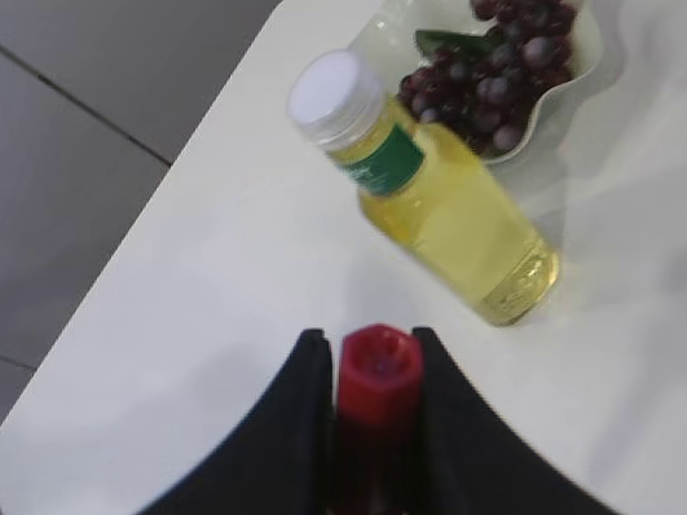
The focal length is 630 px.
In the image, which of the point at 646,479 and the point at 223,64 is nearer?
the point at 646,479

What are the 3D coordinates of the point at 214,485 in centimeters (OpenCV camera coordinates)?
(-1.4, 2.5, 7.3)

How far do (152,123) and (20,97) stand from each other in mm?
216

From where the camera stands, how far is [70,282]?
1.167 metres

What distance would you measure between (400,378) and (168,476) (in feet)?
1.605

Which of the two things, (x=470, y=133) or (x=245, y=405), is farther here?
(x=245, y=405)

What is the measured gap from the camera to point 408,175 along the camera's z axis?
0.298 metres

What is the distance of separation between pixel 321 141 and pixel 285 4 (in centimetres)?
56.8

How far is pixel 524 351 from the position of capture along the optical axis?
0.387 meters

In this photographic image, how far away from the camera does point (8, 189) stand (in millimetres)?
1042

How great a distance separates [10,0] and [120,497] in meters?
0.776

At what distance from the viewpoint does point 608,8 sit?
0.460 metres

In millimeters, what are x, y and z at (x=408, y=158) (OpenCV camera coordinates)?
(30, -46, 293)

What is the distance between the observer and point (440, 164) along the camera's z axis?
0.306 m

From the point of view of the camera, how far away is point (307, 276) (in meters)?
0.534

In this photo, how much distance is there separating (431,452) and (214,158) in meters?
0.661

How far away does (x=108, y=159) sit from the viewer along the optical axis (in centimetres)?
112.5

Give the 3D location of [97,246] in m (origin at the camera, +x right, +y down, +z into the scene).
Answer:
(-0.442, -0.021, 1.172)

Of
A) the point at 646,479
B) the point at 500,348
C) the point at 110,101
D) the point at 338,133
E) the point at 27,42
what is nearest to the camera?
the point at 338,133

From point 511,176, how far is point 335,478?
1.234ft

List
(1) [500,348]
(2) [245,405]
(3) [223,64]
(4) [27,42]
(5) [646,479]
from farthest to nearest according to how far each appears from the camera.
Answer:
1. (3) [223,64]
2. (4) [27,42]
3. (2) [245,405]
4. (1) [500,348]
5. (5) [646,479]

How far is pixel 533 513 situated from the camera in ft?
0.216

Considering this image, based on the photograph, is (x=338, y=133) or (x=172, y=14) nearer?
(x=338, y=133)
